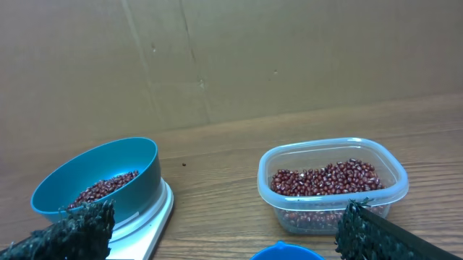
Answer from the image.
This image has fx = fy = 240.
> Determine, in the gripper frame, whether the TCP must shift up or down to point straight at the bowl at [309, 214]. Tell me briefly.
Move down.
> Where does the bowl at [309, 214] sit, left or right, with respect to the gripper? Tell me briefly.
It's right for the bowl at [309, 214].
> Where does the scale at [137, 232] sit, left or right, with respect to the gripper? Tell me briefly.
It's left for the scale.
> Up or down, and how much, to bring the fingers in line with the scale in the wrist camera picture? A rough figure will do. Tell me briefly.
Looks like 18 centimetres down.
